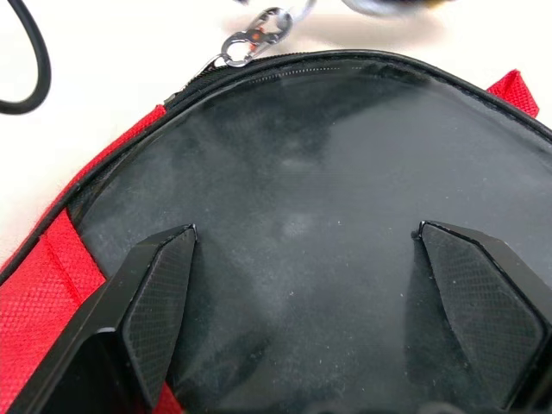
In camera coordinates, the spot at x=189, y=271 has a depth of 9 centimeters.
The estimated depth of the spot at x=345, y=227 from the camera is 10 centimeters.
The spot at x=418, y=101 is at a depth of 12 centimeters.
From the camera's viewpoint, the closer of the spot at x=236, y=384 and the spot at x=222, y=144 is the spot at x=236, y=384.
